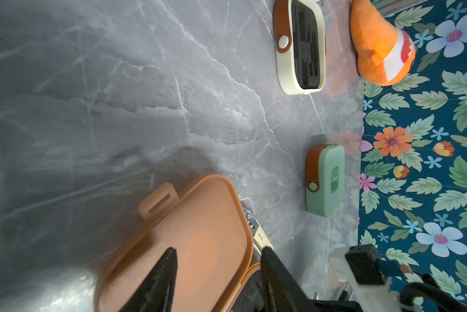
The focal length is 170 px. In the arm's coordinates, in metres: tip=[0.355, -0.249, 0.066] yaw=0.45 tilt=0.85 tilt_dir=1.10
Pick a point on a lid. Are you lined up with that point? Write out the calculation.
Lid: pixel (200, 224)
Where the gripper would land if lowered straight down: (186, 233)
Gap right in the image ≈ 0.012 m
Gap up in the image ≈ 0.003 m
Image right, in the arm's axes = (cos(yaw), sin(yaw)) = (cos(0.45), sin(0.45)) = (0.900, 0.435)
Image up, in the arm's axes = (-sin(yaw), cos(yaw)) = (-0.435, 0.900)
Move = gap right * image right + gap up * image up = 0.012 * (0.900, 0.435) + 0.003 * (-0.435, 0.900) = (0.009, 0.008) m
New position = tip + move = (0.355, -0.249) + (0.009, 0.008) = (0.364, -0.241) m
Distance to move = sqrt(0.009^2 + 0.008^2) = 0.012 m
Lined up (within 0.02 m)? 0.012 < 0.02, so yes
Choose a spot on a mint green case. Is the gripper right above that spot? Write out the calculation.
Mint green case: pixel (324, 200)
Where the gripper would land if lowered straight down: (186, 233)
Gap right in the image ≈ 0.238 m
Gap up in the image ≈ -0.015 m (measured in the arm's xy plane; from this camera angle, the point appears above the landing spot)
Image right, in the arm's axes = (cos(yaw), sin(yaw)) = (cos(0.45), sin(0.45)) = (0.900, 0.435)
Image up, in the arm's axes = (-sin(yaw), cos(yaw)) = (-0.435, 0.900)
Move = gap right * image right + gap up * image up = 0.238 * (0.900, 0.435) + (-0.015) * (-0.435, 0.900) = (0.221, 0.090) m
New position = tip + move = (0.355, -0.249) + (0.221, 0.090) = (0.576, -0.159) m
Distance to move = sqrt(0.221^2 + 0.090^2) = 0.239 m
Lined up (within 0.02 m)? 0.239 >= 0.02, so no
